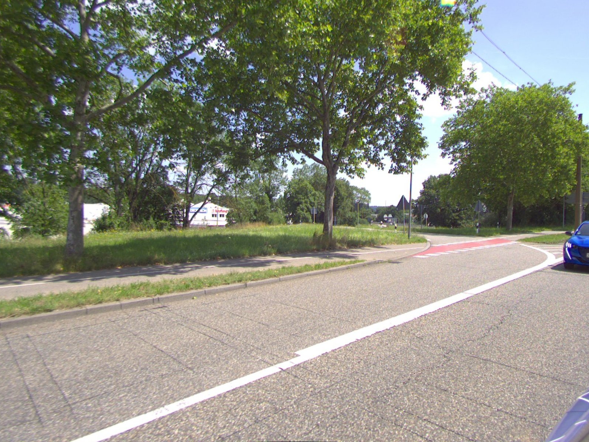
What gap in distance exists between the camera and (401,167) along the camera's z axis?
19.4m

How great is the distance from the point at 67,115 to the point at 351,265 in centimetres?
805

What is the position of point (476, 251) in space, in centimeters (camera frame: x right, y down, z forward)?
(791, 129, 1584)

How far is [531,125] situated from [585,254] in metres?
29.0

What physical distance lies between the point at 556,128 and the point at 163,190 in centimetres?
4250

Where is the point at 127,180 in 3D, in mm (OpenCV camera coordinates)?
(-16090, -3727, 35264)

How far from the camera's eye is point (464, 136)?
3732 cm

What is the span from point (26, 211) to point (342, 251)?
824 inches

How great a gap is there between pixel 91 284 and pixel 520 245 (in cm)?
2008

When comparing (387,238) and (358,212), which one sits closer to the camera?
(387,238)

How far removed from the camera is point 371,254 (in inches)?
561

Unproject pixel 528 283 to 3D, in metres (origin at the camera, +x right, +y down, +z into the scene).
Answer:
(5.30, 1.36, 8.28)

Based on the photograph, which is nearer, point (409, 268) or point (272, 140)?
point (409, 268)

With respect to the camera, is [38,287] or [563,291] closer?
[38,287]

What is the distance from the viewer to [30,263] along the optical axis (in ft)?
28.2

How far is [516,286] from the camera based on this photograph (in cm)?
786

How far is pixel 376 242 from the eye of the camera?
18302 millimetres

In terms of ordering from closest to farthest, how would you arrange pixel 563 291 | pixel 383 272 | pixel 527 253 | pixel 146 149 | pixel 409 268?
pixel 563 291 → pixel 383 272 → pixel 409 268 → pixel 527 253 → pixel 146 149

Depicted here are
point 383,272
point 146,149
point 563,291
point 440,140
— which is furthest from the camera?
point 440,140

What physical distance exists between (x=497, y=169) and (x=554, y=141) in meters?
5.82

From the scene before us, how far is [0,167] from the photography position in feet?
68.0

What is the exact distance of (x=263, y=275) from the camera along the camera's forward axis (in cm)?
825

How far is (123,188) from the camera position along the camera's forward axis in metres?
37.7
